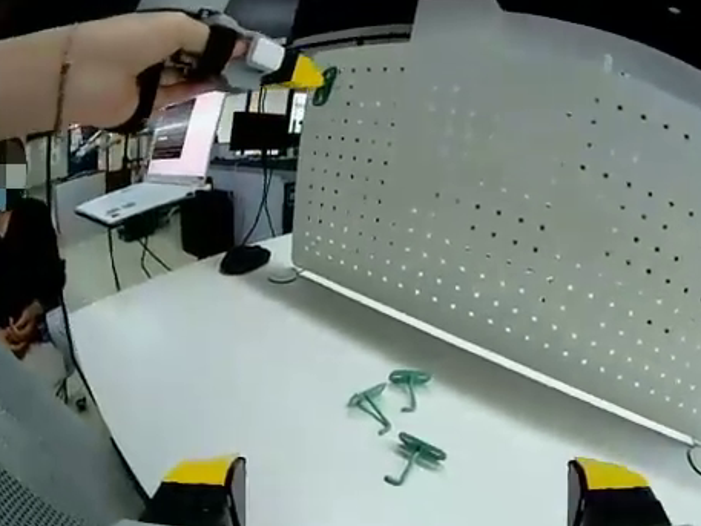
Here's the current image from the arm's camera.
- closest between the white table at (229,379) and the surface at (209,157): the white table at (229,379)
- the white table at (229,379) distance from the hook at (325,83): 305 millimeters
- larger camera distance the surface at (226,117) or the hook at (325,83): the surface at (226,117)
